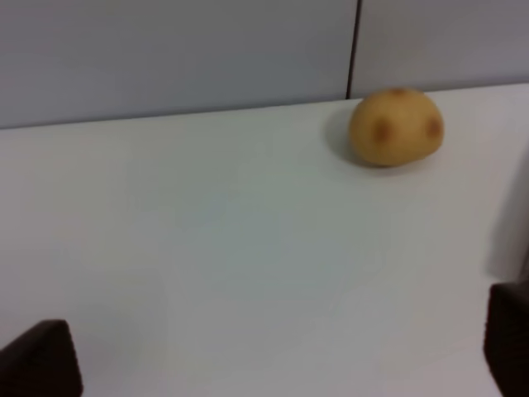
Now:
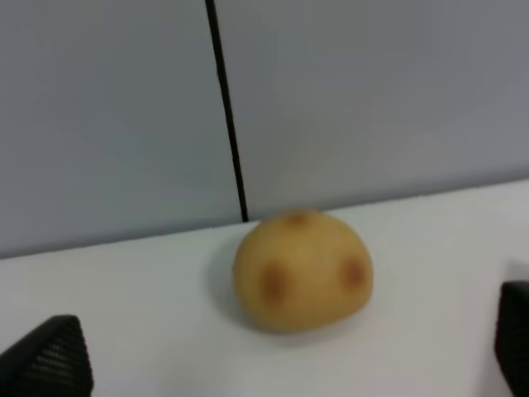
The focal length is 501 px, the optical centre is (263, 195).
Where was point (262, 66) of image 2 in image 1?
[407, 12]
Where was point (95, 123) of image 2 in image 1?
[281, 48]
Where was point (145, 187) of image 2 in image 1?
[303, 96]
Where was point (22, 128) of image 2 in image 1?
[234, 48]
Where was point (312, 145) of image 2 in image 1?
[430, 73]
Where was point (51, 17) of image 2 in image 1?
out of view
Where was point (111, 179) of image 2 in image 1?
[282, 89]
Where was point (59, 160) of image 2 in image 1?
[251, 73]
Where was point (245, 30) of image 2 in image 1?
out of view
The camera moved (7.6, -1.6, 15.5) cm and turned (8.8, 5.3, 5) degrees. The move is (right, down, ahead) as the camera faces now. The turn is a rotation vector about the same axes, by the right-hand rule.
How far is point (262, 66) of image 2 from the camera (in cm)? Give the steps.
Match in image 1: (407, 12)
Lens distortion: small
Corrected for the turn = (407, 12) rotated by (-8.8, -5.3, -5) degrees = (341, 89)
Parallax in x = 341 − 262 = 79 px
Pixels from centre = 341 − 263 = 78 px
Depth = (focal length × move right − pixels from centre × move ahead) ÷ parallax = (501 × 7.6 − 78 × 15.5) ÷ 79 = (3807.6 − 1209) ÷ 79 = 2598.6 ÷ 79 = 32.9 cm
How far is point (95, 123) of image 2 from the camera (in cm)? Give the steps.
Match in image 1: (281, 48)
Lens distortion: small
Corrected for the turn = (281, 48) rotated by (-8.8, -5.3, -5) degrees = (226, 129)
Parallax in x = 226 − 95 = 131 px
Pixels from centre = 226 − 263 = -37 px
Depth = (focal length × move right − pixels from centre × move ahead) ÷ parallax = (501 × 7.6 − (-37) × 15.5) ÷ 131 = (3807.6 − (-573.5)) ÷ 131 = 4381.1 ÷ 131 = 33.4 cm
